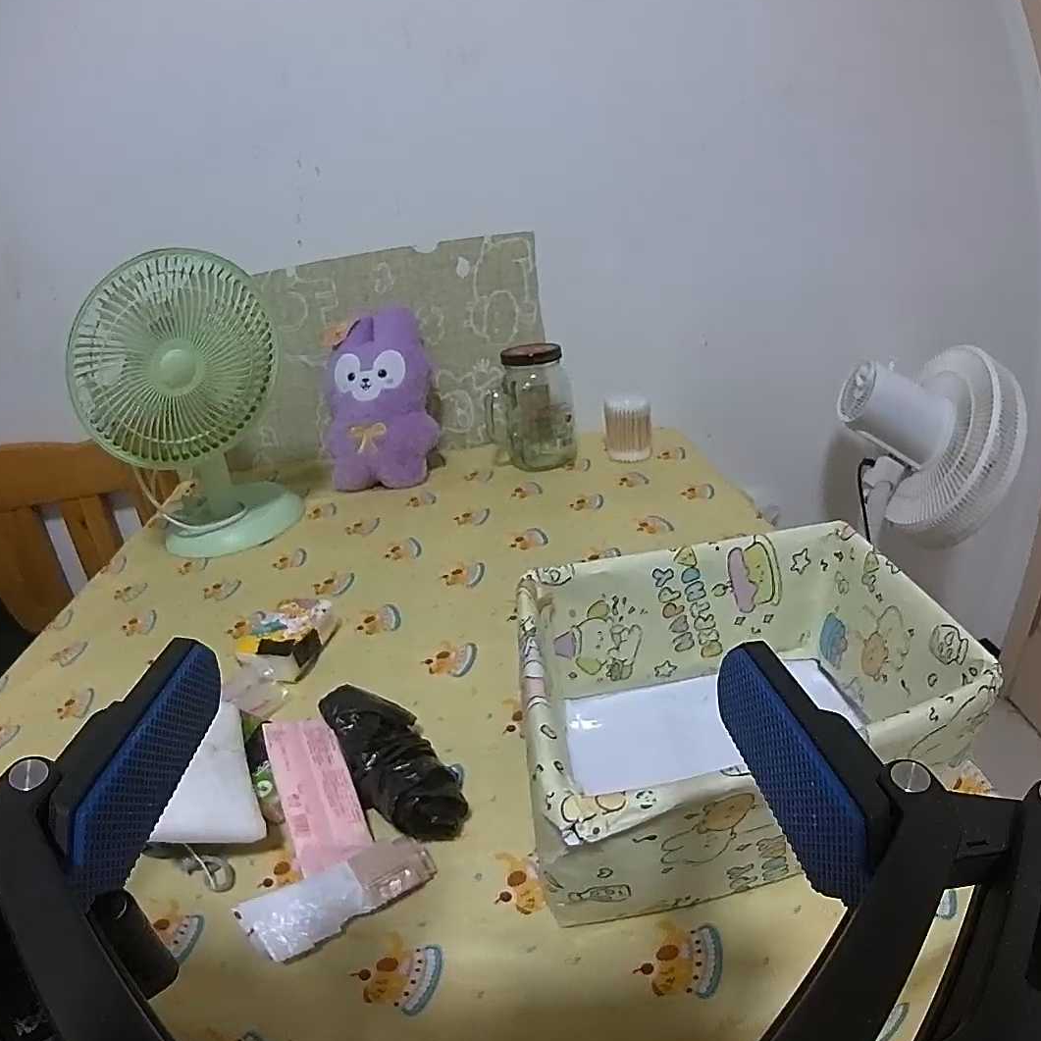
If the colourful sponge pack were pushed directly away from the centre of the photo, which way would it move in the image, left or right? left
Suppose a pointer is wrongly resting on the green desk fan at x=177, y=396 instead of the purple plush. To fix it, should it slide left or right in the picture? right
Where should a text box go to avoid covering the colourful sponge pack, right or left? right
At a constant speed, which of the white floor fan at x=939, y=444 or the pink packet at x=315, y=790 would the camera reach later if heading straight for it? the white floor fan
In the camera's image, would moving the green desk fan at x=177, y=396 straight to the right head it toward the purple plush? yes
